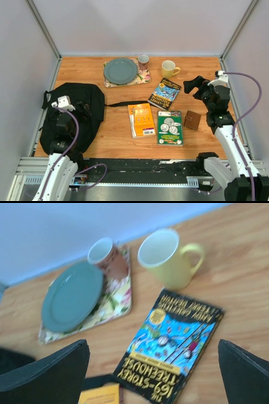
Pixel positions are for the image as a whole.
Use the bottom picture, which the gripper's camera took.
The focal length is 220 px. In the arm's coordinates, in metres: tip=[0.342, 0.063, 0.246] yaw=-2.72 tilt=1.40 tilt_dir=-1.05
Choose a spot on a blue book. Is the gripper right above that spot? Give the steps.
Blue book: at (171, 338)
Spot straight below the gripper: (224, 396)
Gap right in the image ≈ -0.073 m
Gap up in the image ≈ 0.102 m
Image right, in the arm's axes = (cos(yaw), sin(yaw)) = (cos(-2.72), sin(-2.72)) = (-0.912, -0.409)
Image up, in the arm's axes = (-sin(yaw), cos(yaw)) = (0.409, -0.912)
Move = gap right × image right + gap up × image up = -0.073 × (-0.912, -0.409) + 0.102 × (0.409, -0.912) = (0.108, -0.063) m
New position = tip + move = (0.342, 0.063) + (0.108, -0.063) = (0.450, 0.000) m
Distance to move = √(0.108² + (-0.063)²) = 0.125 m
Lined up (within 0.02 m)? 0.125 ≥ 0.02, so no
